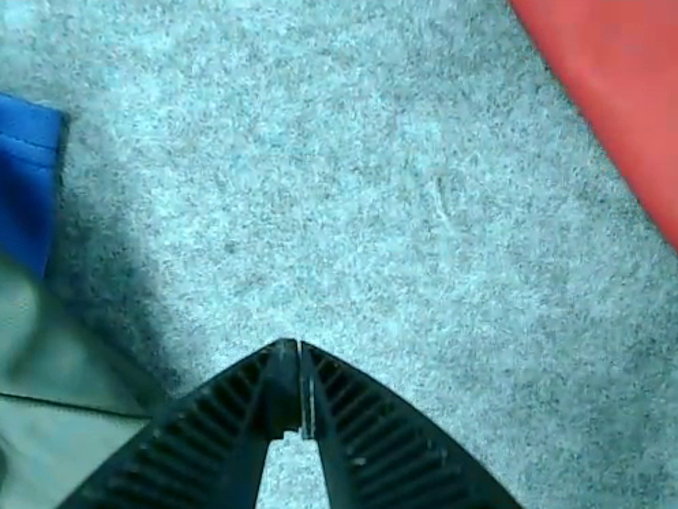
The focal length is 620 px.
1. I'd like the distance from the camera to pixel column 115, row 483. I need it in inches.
3.5 inches
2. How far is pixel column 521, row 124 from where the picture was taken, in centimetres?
19.5 centimetres
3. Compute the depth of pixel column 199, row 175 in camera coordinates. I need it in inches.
7.9 inches
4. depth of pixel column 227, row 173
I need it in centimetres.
20.0 centimetres
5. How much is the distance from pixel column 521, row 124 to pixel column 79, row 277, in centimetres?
15.4 centimetres
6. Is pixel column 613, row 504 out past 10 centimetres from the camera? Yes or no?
Yes
